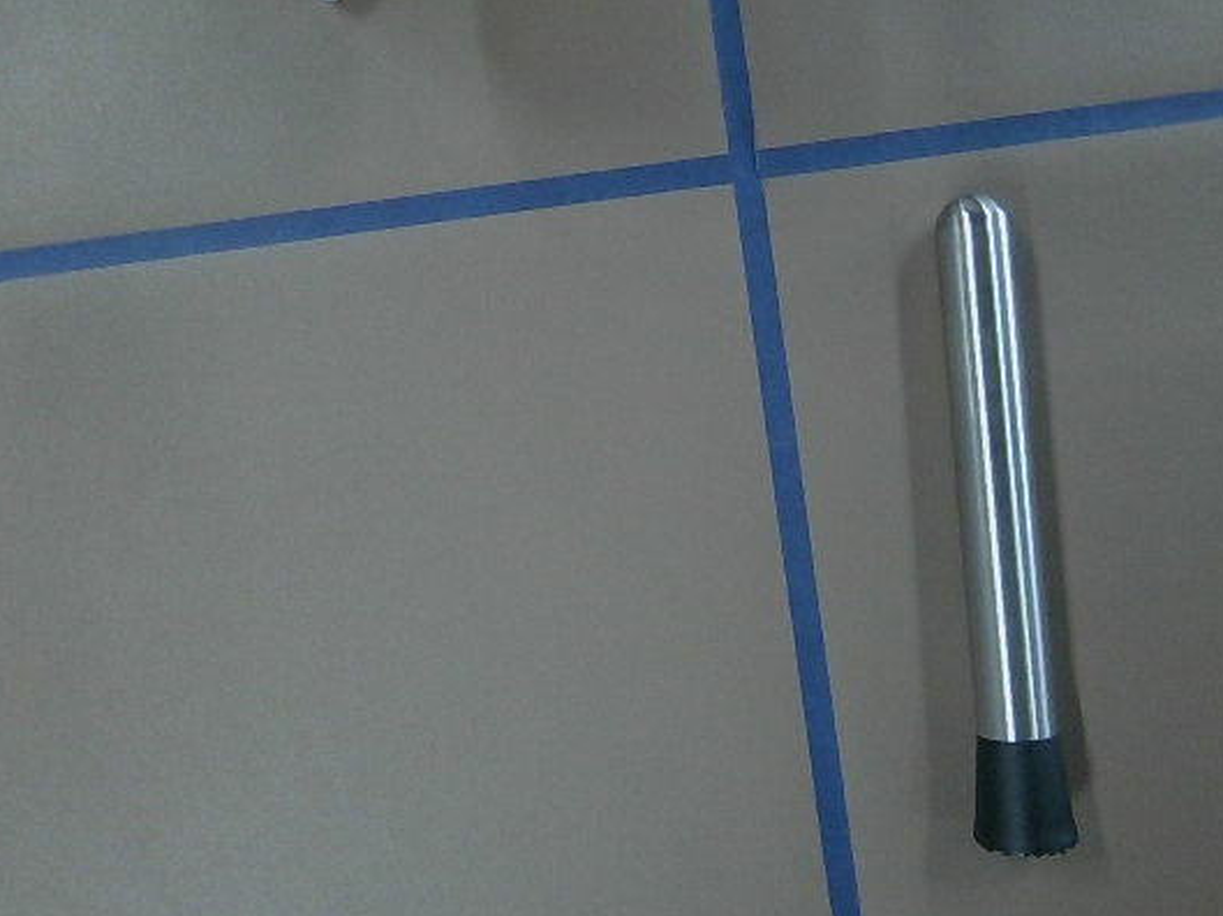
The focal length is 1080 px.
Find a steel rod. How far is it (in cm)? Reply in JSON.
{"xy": [1006, 530], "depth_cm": 34.6}
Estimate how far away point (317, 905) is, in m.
0.36
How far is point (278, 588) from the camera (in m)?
0.36
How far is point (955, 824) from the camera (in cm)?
36.3
